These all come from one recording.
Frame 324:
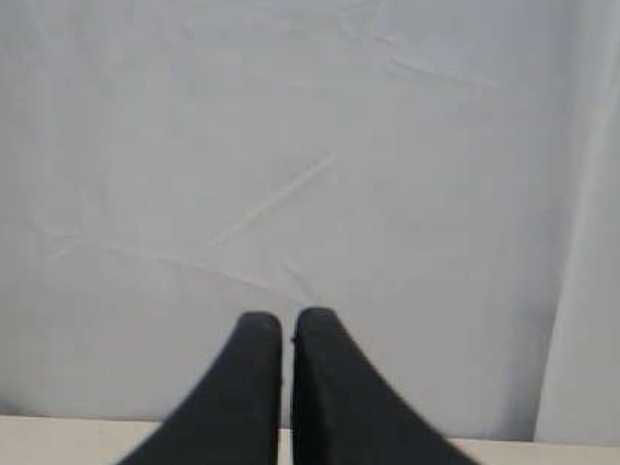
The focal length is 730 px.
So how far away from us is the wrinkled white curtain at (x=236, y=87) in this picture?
about 0.712 metres

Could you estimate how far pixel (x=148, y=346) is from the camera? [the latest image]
about 0.758 metres

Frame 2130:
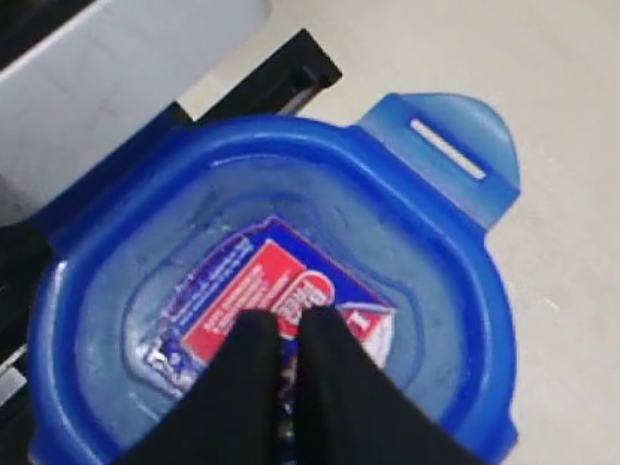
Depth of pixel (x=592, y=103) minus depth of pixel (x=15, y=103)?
about 0.214 metres

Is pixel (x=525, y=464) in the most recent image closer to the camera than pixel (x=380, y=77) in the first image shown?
yes

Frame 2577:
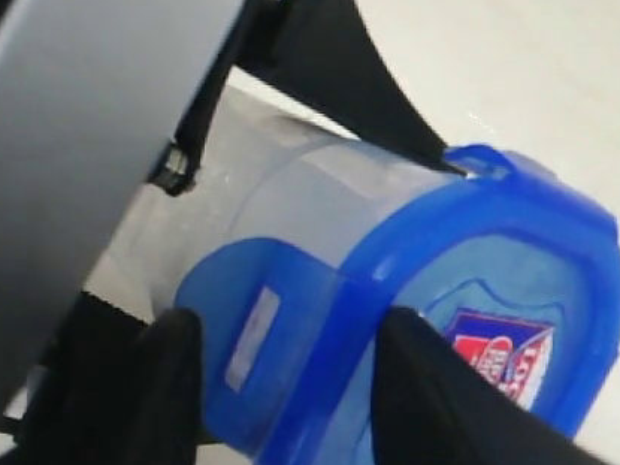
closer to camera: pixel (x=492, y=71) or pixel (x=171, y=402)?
pixel (x=171, y=402)

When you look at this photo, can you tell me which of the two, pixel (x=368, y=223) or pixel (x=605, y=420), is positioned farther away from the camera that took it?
pixel (x=605, y=420)

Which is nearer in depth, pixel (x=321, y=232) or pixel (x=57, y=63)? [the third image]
pixel (x=57, y=63)

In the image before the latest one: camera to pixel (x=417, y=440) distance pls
about 0.079 metres

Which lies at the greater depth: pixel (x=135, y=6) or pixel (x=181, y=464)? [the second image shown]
pixel (x=135, y=6)

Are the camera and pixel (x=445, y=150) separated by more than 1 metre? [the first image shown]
no

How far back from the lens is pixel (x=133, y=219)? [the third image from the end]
about 0.735 metres

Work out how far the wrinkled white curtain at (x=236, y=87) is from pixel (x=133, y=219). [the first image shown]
about 0.168 metres

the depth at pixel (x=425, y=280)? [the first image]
about 0.761 metres

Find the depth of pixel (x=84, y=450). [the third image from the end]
about 0.686 metres

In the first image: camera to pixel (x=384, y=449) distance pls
about 0.077 metres

